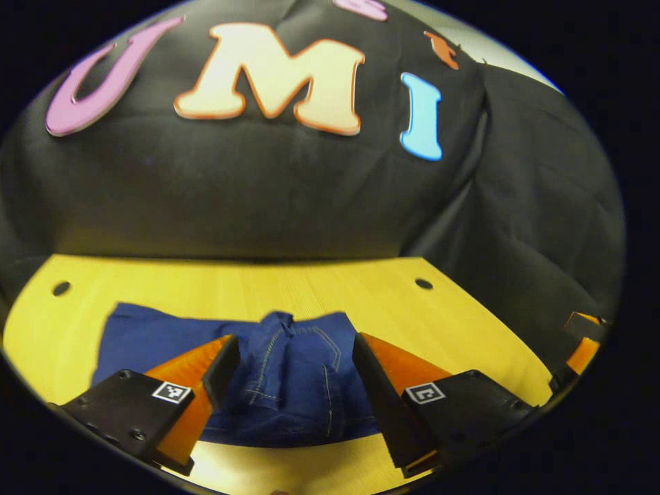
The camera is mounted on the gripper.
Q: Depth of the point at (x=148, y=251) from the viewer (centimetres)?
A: 33 cm.
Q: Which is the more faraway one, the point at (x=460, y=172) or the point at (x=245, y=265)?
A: The point at (x=460, y=172).
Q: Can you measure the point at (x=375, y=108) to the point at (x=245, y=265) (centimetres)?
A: 47 cm.
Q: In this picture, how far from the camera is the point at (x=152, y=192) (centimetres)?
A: 27 cm.
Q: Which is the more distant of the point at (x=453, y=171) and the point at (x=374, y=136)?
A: The point at (x=453, y=171).
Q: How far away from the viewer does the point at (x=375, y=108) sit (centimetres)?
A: 36 cm.
